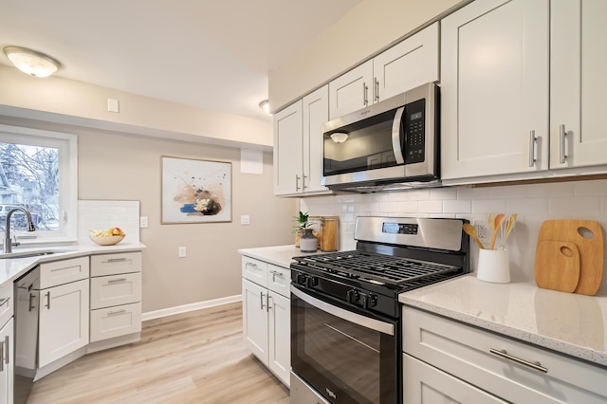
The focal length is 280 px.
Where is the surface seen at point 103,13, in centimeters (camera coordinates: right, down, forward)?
(-124, -117, 171)

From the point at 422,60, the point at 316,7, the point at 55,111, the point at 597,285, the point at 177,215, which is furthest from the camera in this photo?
the point at 177,215

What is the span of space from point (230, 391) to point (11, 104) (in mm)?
2874

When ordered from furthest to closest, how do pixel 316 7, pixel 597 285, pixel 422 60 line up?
pixel 316 7
pixel 422 60
pixel 597 285

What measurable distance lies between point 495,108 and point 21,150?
3790 mm

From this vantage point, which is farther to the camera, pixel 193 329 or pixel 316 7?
pixel 193 329

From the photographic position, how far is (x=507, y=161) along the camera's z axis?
109 cm

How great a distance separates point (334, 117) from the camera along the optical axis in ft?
6.17

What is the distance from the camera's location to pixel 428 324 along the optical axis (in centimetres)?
98

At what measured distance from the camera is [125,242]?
2957 mm

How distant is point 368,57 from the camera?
5.34 ft

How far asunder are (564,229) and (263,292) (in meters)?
1.70

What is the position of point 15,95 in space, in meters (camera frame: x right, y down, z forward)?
(-2.41, -0.89, 2.30)

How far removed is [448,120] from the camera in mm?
1280

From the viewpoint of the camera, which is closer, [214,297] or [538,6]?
[538,6]

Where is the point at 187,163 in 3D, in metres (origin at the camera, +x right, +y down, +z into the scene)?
(-1.45, -0.48, 3.43)

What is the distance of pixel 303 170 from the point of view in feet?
7.06

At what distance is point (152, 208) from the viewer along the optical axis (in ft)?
10.5

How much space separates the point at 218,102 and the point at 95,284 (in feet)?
7.00

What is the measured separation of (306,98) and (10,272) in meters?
2.08

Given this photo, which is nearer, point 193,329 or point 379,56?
point 379,56

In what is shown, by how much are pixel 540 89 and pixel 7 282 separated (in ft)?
8.02

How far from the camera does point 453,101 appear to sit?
1.26 meters
